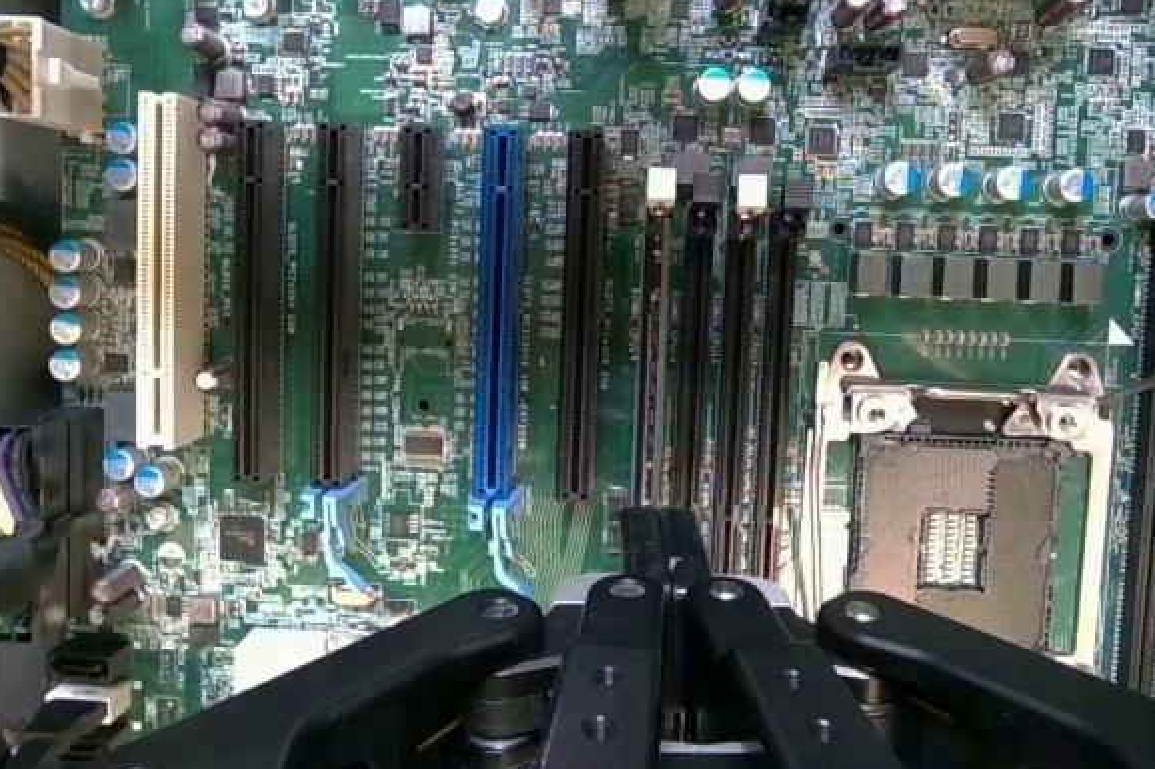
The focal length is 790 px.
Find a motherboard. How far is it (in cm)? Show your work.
Pixel: (488, 256)
Edge pixels: (71, 344), (1148, 283)
Span in the image = sqrt((1148 - 71)^2 + (344 - 283)^2) = 1079 px
Physical span: about 27.1 cm
Distance from the camera = focal length * physical span / span in the image = 790 * 27.1 / 1079 = 19.8 cm
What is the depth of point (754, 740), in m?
0.080
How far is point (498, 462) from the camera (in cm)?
19.2
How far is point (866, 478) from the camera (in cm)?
19.6
